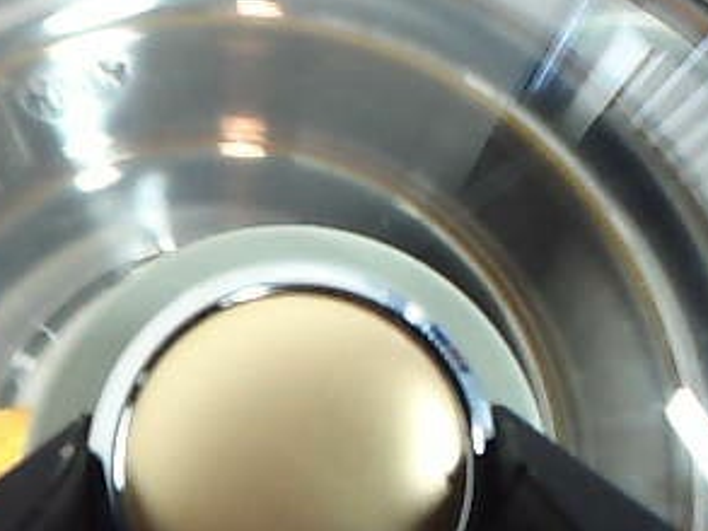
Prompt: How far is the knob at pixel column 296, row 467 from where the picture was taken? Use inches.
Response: 4.4 in, roughly.

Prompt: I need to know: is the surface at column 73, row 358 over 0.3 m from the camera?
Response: nope

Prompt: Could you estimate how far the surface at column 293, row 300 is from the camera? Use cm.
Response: About 11.6 cm.

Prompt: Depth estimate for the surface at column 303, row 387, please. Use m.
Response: Around 0.114 m.

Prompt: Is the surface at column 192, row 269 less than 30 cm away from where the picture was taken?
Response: yep

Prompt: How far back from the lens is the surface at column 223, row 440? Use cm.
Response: Close to 11.2 cm.

